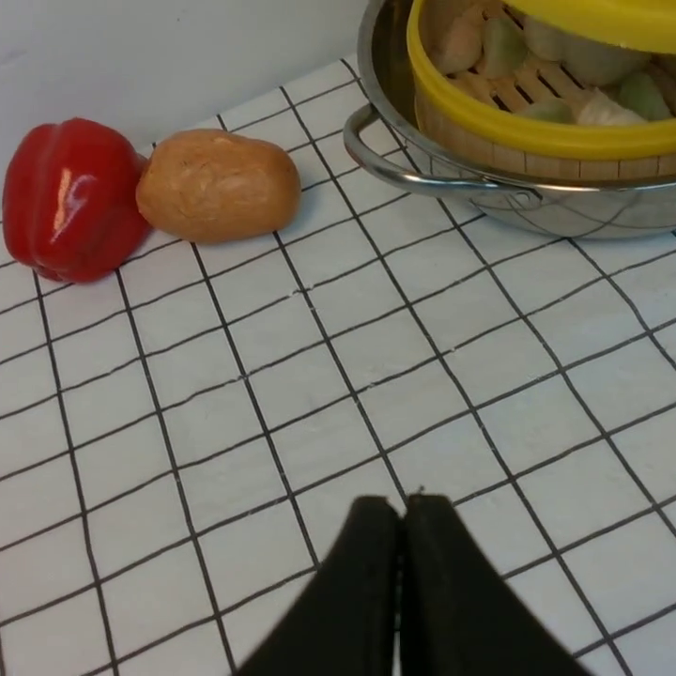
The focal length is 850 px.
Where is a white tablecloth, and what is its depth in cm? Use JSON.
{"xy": [527, 376], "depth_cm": 41.0}
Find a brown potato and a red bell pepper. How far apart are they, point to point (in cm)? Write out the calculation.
Brown potato: at (217, 186), depth ≈ 45.7 cm
Red bell pepper: at (68, 197), depth ≈ 46.2 cm
Offset across the image ≈ 8.2 cm
Depth offset = 46.2 − 45.7 = 0.5 cm
Straight-line distance = √(offset across the image² + depth offset²) = √(8.2² + 0.5²) = 8.2 cm
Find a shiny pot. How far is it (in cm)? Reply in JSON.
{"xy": [622, 201], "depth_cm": 39.7}
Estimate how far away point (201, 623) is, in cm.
36.3
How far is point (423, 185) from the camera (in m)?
0.405
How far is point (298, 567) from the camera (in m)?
0.370
